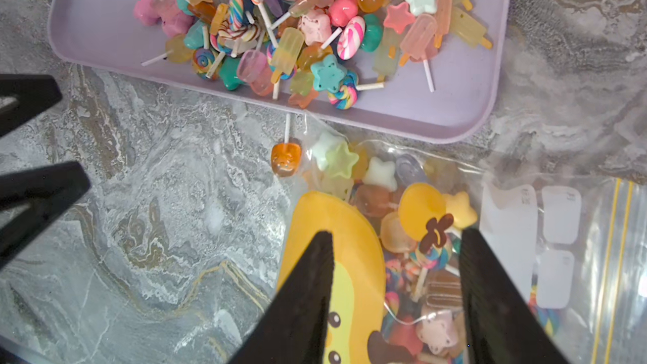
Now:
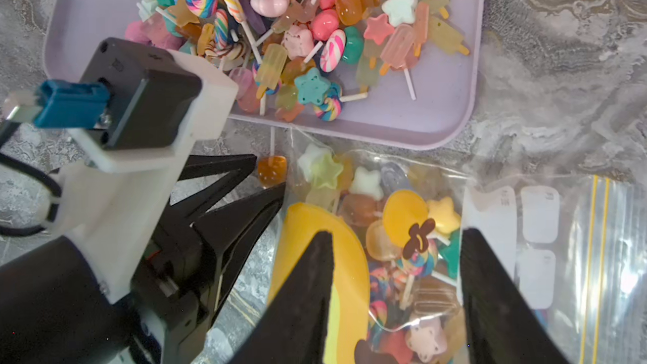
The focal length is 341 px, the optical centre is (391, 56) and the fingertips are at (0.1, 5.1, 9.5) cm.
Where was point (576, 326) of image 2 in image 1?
[590, 327]
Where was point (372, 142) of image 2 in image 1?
[387, 133]
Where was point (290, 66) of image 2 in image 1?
[307, 52]
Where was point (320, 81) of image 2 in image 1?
[337, 69]
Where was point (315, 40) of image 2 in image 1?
[333, 26]
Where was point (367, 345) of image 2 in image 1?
[380, 336]
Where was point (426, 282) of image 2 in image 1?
[441, 276]
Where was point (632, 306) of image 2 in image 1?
out of view
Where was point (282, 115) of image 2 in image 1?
[296, 101]
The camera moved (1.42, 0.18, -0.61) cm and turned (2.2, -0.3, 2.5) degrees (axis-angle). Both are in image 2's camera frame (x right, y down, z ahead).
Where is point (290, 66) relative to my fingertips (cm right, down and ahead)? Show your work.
In image 1: (307, 52)
Lens distortion: small
Corrected for the turn = (307, 52) rotated by (-2.2, 0.3, -2.5) degrees = (309, 69)
Disparity in x = 309 - 290 = 19 px
Pixels from centre = 309 - 391 = -82 px
Depth = (focal length * move right - pixels from centre * move ahead) / disparity = (341 * 1.42 - (-82) * (-0.61)) / 19 = (484.22 - 50.02) / 19 = 434.2 / 19 = 22.9 cm
Right of the camera = (x - centre x) * depth / focal length = (290 - 391) * 22.9 / 341 = -6.8 cm
Down from the camera = (y - centre y) * depth / focal length = (66 - 56) * 22.9 / 341 = 0.7 cm
Offset = (right, down, depth) - fingertips = (-6.8, 0.7, 22.9) - (0.1, 5.1, 9.5) = (-6.9, -4.4, 13.4) cm
Between the fingers? no
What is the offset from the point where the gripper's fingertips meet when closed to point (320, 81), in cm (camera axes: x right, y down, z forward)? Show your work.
In image 1: (337, 69)
Lens distortion: small
Corrected for the turn = (337, 69) rotated by (-2.2, 0.3, -2.5) degrees = (340, 84)
Disparity in x = 340 - 320 = 20 px
Pixels from centre = 340 - 391 = -51 px
Depth = (focal length * move right - pixels from centre * move ahead) / disparity = (341 * 1.42 - (-51) * (-0.61)) / 20 = (484.22 - 31.11) / 20 = 453.11 / 20 = 22.7 cm
Right of the camera = (x - centre x) * depth / focal length = (320 - 391) * 22.7 / 341 = -4.7 cm
Down from the camera = (y - centre y) * depth / focal length = (81 - 56) * 22.7 / 341 = 1.7 cm
Offset = (right, down, depth) - fingertips = (-4.7, 1.7, 22.7) - (0.1, 5.1, 9.5) = (-4.8, -3.4, 13.2) cm
Between the fingers? no
